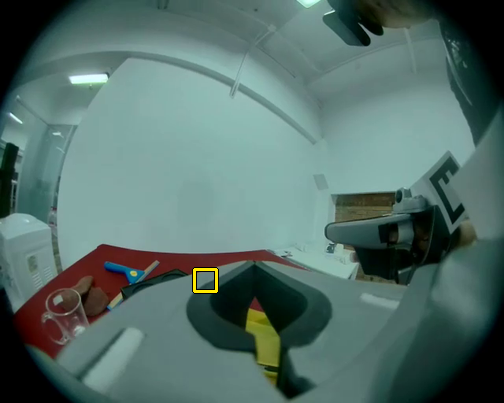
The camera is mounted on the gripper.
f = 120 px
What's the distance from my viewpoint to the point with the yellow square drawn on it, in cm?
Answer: 5.4 centimeters
